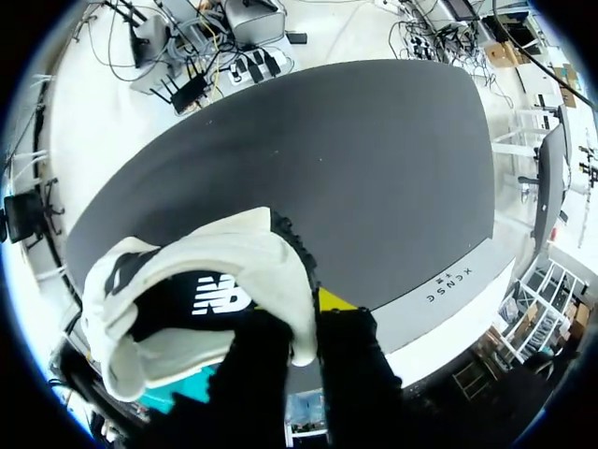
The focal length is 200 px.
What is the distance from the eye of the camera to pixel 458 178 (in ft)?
0.885

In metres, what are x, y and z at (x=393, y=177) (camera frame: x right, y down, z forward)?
(0.131, -0.062, 0.260)

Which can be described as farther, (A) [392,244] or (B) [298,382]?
(B) [298,382]

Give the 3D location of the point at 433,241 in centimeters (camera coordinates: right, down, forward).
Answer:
(23.6, 3.9, 30.1)

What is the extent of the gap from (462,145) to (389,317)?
34.3 centimetres

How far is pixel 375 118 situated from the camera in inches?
9.17

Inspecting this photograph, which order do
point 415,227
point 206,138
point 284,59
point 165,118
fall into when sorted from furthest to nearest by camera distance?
point 165,118, point 284,59, point 415,227, point 206,138

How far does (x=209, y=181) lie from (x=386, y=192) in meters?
0.246

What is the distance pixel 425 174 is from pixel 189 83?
1014mm

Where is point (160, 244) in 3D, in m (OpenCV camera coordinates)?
(-0.233, 0.040, 0.257)

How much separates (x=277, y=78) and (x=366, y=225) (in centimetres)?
24.2

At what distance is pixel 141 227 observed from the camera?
0.245 metres

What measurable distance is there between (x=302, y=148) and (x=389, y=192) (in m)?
0.139

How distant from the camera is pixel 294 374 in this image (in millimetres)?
385

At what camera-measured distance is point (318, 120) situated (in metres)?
0.229

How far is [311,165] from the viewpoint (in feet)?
0.806

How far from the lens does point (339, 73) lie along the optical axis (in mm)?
210

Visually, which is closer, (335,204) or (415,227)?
(335,204)

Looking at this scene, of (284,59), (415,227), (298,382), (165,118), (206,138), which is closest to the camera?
(206,138)

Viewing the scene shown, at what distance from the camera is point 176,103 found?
2.205 feet

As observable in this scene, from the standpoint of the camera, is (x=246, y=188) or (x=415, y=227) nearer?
(x=246, y=188)

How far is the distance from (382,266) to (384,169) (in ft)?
0.510

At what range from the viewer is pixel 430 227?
0.291 m
